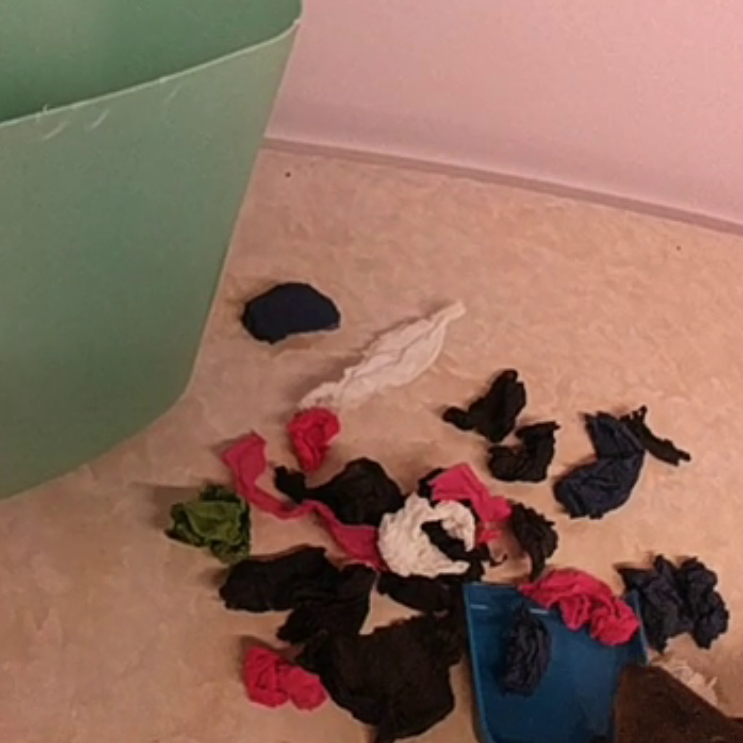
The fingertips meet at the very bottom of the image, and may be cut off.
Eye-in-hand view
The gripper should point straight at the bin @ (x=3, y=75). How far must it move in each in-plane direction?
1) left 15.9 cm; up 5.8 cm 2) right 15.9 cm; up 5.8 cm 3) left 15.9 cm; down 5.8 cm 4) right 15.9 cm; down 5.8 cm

1)

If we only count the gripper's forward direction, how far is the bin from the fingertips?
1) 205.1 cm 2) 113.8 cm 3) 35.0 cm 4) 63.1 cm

3)

